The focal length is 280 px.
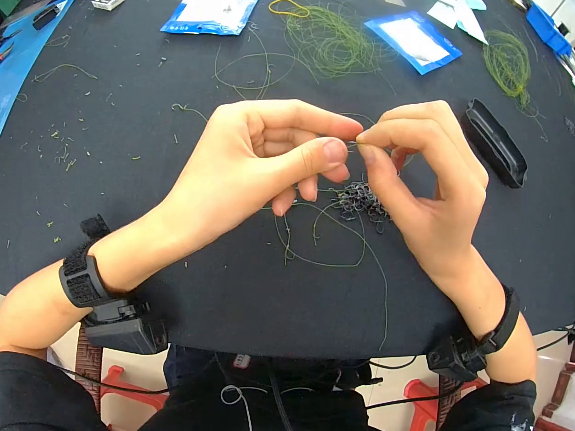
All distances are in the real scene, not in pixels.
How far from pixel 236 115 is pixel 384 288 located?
18.3 cm

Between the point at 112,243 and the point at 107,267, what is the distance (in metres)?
0.016

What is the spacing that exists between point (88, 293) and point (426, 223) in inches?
8.30

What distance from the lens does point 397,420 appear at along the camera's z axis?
0.823m

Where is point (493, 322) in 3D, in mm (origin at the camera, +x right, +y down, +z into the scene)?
(184, 86, 181)

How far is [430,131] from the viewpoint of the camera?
0.125 m

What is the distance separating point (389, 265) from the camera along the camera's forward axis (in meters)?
0.232

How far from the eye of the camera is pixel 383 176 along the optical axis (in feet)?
0.496

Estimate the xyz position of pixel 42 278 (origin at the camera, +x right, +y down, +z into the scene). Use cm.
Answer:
(-17.8, 4.5, 14.3)

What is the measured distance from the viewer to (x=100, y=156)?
0.744 feet

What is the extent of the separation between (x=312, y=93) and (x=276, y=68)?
4.7 cm

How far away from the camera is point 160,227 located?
0.462 ft

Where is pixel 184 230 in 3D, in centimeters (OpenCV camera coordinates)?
(-5.4, 0.8, 14.1)

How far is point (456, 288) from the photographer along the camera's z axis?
0.176 meters

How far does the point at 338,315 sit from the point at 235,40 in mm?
302

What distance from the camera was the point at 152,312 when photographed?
8.03 inches

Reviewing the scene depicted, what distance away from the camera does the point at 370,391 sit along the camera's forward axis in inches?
35.91
